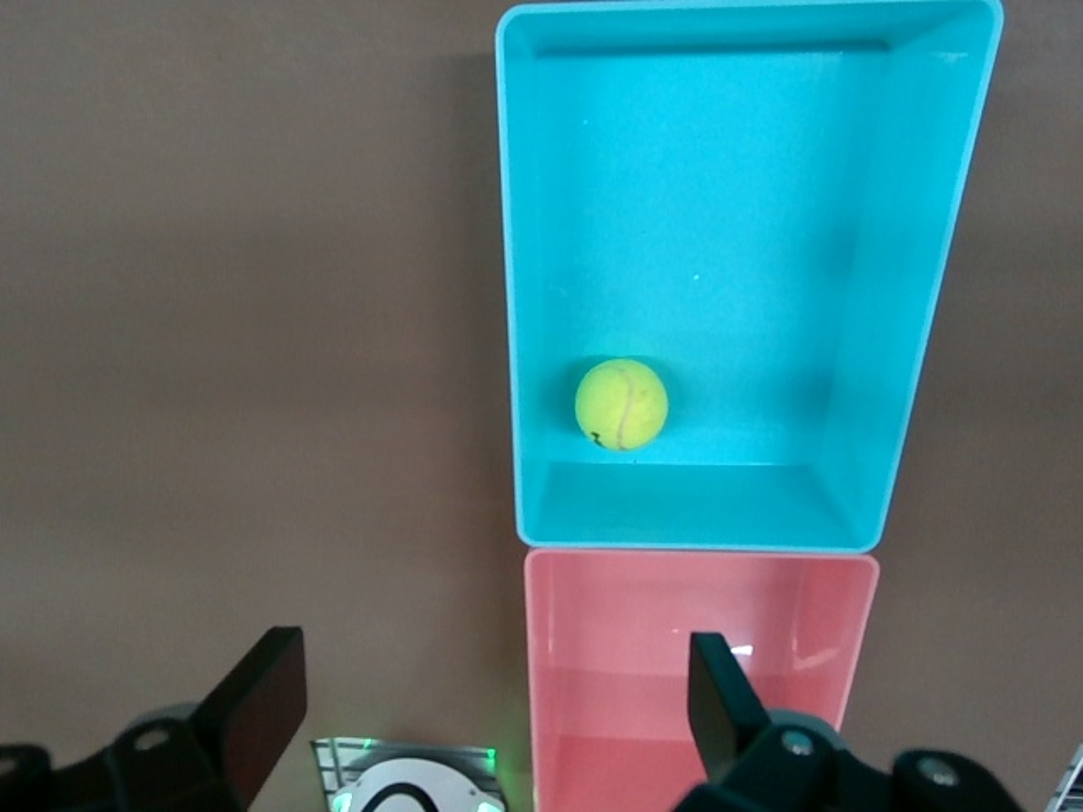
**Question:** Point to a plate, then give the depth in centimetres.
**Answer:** I don't see a plate.

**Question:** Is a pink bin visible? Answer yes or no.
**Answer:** yes

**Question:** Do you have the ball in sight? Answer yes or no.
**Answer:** yes

